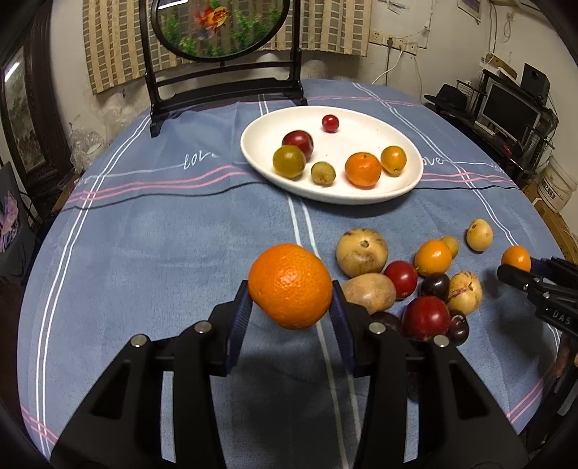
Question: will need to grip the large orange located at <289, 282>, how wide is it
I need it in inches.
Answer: The large orange located at <289, 282> has a width of 1.7 inches.

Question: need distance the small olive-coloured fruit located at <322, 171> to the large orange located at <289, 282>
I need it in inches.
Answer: The real-world distance between the small olive-coloured fruit located at <322, 171> and the large orange located at <289, 282> is approximately 6.8 inches.

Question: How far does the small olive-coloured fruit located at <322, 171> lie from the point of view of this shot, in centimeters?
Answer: Seen from the camera, the small olive-coloured fruit located at <322, 171> lies at a depth of 24.0 centimeters.

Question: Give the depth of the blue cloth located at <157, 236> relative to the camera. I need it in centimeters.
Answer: The blue cloth located at <157, 236> lies at roughly 20.5 centimeters from the camera.

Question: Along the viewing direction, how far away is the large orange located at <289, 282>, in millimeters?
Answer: The large orange located at <289, 282> is at a depth of 95 millimeters.

